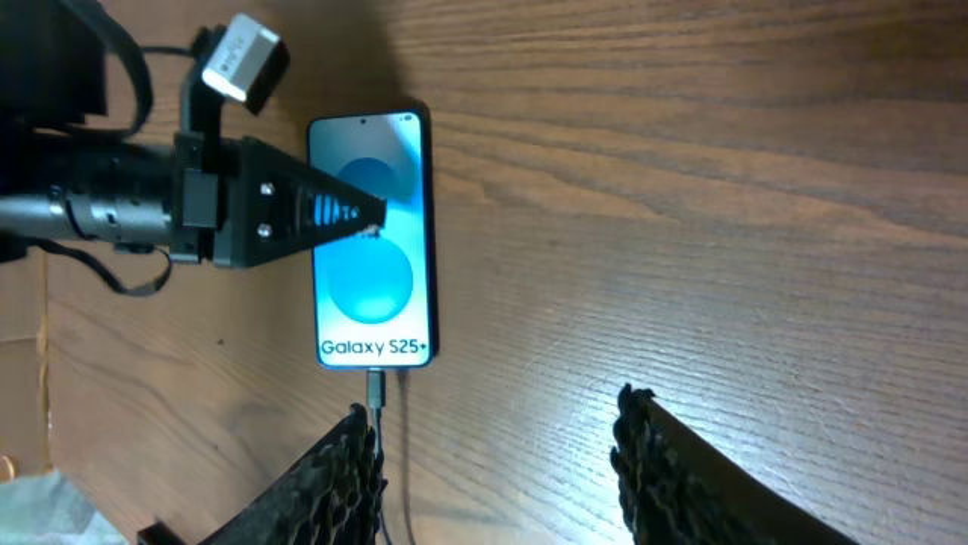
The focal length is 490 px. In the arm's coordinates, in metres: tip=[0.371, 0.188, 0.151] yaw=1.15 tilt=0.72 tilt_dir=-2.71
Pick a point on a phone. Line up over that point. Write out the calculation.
Phone: pixel (374, 273)
Going straight down, the gripper lands at: (670, 351)
Gap right in the picture ≈ -0.171 m
Gap up in the picture ≈ 0.036 m
Picture right, in the arm's axes = (cos(yaw), sin(yaw)) = (cos(1.15), sin(1.15)) = (0.408, 0.913)
Picture up, in the arm's axes = (-sin(yaw), cos(yaw)) = (-0.913, 0.408)
Move = gap right * picture right + gap up * picture up = -0.171 * (0.408, 0.913) + 0.036 * (-0.913, 0.408) = (-0.103, -0.141) m
New position = tip + move = (0.371, 0.188) + (-0.103, -0.141) = (0.268, 0.047) m
Length of the move = sqrt((-0.103)^2 + (-0.141)^2) = 0.175 m
Already lined up (within 0.02 m)? 0.175 >= 0.02, so no
